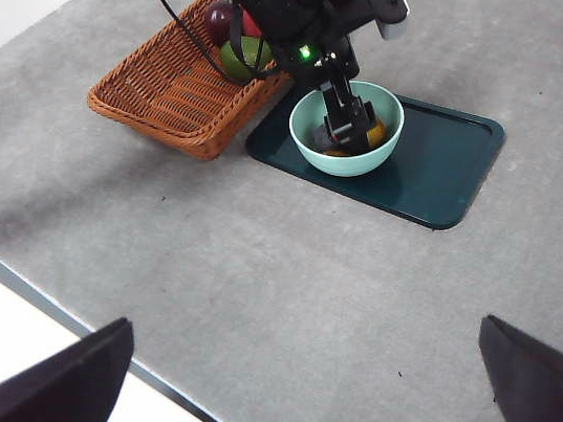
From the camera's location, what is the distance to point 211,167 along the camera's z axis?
567 millimetres

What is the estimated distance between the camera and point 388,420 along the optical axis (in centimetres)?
36.6

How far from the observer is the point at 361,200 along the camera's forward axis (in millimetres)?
498

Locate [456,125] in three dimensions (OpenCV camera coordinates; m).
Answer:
(0.201, -0.099, 0.538)

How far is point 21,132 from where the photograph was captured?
2.178 ft

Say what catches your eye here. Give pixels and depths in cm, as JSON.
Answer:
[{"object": "plate", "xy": [445, 168], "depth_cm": 50.3}, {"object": "bowl", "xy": [302, 131], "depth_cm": 51.6}]

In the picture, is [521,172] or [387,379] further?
[521,172]

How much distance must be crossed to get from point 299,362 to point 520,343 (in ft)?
1.061

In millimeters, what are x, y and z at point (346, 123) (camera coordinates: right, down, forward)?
(64, -87, 465)

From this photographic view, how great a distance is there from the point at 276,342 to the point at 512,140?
13.34 inches

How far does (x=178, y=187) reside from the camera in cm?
55.5

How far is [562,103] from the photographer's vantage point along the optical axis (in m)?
0.536

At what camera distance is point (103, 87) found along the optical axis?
1.958ft

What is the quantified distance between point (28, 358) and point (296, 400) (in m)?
0.257

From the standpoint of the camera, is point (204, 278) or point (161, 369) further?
point (204, 278)

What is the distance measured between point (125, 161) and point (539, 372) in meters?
0.567

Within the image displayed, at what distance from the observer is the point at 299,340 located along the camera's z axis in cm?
41.7

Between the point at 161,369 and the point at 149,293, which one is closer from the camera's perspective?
the point at 161,369
